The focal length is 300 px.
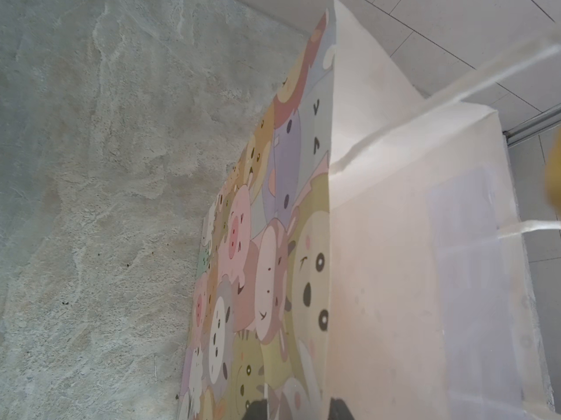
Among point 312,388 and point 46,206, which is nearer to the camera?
point 312,388

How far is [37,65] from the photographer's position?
32.5 centimetres

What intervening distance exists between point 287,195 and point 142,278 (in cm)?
25.1

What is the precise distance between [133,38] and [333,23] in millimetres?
372

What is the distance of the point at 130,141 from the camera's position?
0.34 metres

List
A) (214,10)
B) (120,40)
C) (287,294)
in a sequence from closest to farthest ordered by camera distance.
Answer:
1. (287,294)
2. (120,40)
3. (214,10)

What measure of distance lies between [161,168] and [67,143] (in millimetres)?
85

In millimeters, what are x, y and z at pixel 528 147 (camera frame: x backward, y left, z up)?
(-752, -651, 151)

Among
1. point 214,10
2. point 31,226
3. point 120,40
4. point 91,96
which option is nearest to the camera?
point 31,226

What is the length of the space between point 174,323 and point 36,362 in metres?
0.11

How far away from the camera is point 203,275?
0.29 meters

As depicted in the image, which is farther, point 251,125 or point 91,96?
point 251,125

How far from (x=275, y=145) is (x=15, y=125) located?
307 mm

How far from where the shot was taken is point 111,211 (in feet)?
1.02

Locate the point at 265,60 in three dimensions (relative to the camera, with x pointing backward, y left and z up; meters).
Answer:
(-0.463, 0.019, 0.202)

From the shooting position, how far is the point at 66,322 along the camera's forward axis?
26.7cm

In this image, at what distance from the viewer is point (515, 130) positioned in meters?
0.77

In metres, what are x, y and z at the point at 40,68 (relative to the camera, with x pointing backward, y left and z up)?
(-0.326, 0.237, 0.129)

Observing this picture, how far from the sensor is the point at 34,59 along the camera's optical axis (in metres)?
0.33

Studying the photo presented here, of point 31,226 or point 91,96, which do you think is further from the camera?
point 91,96

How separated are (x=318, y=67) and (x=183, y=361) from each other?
0.957 feet

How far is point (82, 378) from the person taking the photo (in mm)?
258

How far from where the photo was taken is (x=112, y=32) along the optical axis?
0.37m
